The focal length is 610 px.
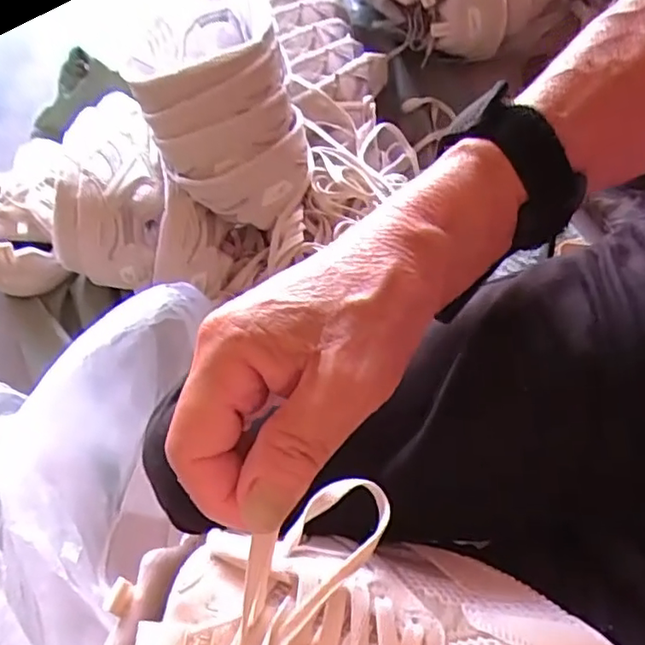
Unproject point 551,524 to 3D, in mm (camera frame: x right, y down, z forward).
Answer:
(106, 94, 282)

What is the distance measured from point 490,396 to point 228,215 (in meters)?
0.41

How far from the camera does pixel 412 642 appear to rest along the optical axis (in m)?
0.24

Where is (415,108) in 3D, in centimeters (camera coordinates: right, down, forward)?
(12.1, -27.6, 78.5)

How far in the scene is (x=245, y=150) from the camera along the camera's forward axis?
588mm

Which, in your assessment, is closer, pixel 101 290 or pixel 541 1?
pixel 101 290

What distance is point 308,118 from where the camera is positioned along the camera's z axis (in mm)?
668

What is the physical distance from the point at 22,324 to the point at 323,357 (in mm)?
668

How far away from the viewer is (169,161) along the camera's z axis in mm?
616

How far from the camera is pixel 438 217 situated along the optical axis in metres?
0.21

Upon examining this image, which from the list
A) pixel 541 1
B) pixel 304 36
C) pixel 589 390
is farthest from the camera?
pixel 541 1

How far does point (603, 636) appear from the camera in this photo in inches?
9.71

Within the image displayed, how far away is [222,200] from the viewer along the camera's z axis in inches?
23.84

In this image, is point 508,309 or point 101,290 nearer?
point 508,309

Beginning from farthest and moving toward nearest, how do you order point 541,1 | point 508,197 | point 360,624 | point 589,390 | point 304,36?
point 541,1 > point 304,36 > point 589,390 > point 360,624 > point 508,197

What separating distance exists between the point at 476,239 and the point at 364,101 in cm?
54.4

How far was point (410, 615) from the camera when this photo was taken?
0.830 feet

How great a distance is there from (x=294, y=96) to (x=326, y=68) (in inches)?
3.11

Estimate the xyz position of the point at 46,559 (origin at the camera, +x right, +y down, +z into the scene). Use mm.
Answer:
(-238, 204, 524)

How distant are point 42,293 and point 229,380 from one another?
2.058 feet

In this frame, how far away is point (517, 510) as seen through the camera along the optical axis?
0.29 meters

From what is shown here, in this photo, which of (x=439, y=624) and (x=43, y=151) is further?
(x=43, y=151)
